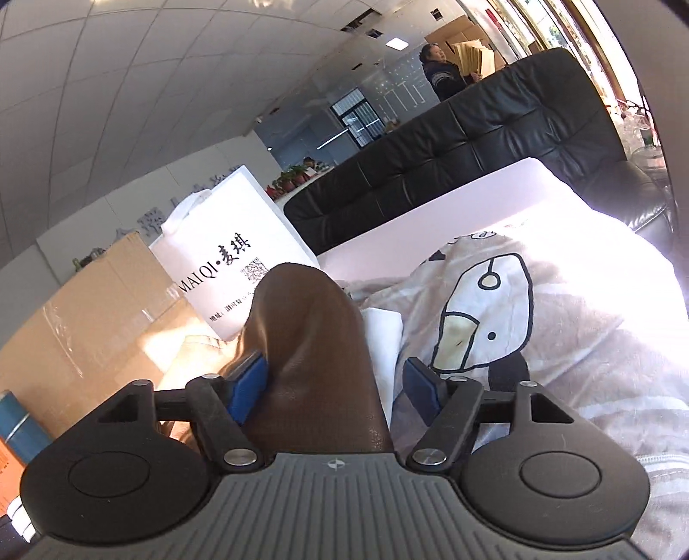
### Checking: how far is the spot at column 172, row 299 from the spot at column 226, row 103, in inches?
Around 158.4 inches, point to point.

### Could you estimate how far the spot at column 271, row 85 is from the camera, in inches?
Estimated at 149.3 inches.

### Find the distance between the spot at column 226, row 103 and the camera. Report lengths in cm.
About 348.7 centimeters.

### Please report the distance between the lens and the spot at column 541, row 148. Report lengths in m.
Approximately 0.937 meters.

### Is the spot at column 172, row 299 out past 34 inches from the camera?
no

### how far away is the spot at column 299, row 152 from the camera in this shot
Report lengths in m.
Looks like 5.171 meters.

